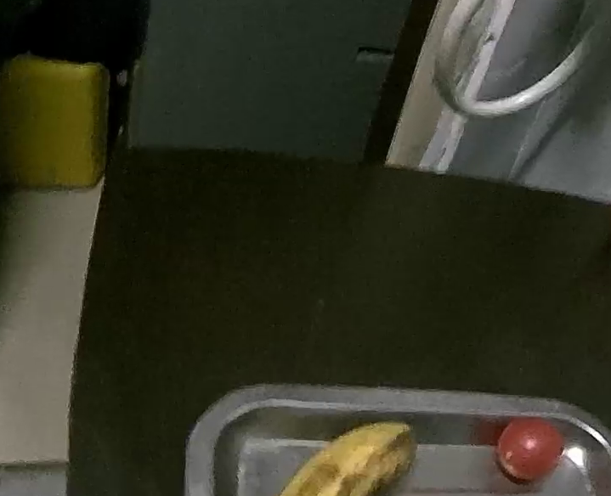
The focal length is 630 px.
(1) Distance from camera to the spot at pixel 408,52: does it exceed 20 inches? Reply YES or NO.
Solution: YES.
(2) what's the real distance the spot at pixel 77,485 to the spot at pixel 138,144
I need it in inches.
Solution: 37.9 inches.
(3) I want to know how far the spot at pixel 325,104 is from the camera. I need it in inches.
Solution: 45.2 inches.
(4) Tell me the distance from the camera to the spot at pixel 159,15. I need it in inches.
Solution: 38.5 inches.
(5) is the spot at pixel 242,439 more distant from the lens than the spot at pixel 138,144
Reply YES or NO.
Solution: NO.
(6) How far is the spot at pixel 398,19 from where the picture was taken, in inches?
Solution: 42.2 inches.
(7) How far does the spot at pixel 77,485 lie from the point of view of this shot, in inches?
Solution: 9.2 inches.
